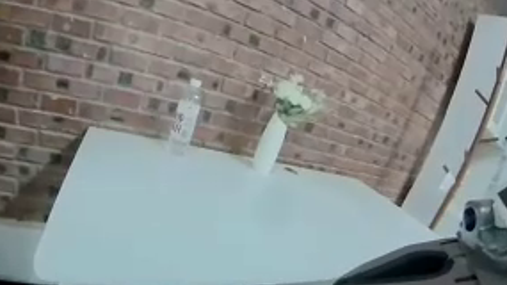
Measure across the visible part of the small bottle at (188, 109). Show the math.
Real size ~ 21.6 cm
Edge pixels: (176, 151), (197, 80)
Apparent size = sqrt((197 - 176)**2 + (151 - 80)**2) = 74 px
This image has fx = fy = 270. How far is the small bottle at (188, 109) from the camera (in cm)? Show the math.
Depth = focal length * real size / apparent size = 270 * 21.6 / 74 = 78.8 cm
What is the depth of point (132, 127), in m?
0.836
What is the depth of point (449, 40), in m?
1.196
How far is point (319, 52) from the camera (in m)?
0.952
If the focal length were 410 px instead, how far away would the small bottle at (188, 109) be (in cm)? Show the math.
Depth = focal length * real size / apparent size = 410 * 21.6 / 74 = 119.7 cm
